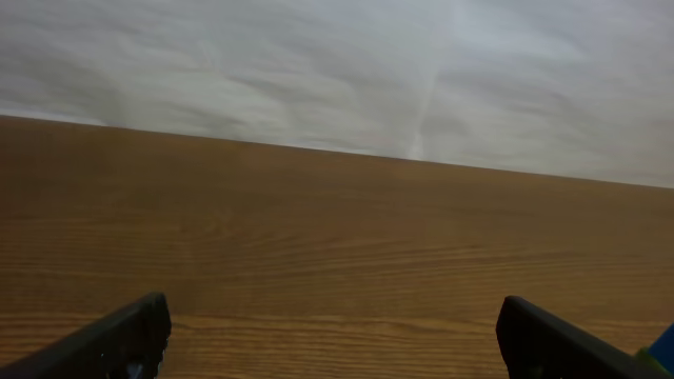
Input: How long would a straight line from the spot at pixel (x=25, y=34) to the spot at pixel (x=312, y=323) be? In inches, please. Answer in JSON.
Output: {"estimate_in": 23.2}
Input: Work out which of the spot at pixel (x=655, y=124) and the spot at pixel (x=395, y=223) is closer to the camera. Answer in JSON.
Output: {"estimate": "spot at pixel (x=395, y=223)"}
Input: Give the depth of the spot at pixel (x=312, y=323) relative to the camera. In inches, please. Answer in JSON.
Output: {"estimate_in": 12.0}
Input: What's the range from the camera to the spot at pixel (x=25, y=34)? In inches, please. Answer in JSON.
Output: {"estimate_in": 19.6}
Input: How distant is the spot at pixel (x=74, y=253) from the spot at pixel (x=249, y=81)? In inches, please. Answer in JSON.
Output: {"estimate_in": 14.2}
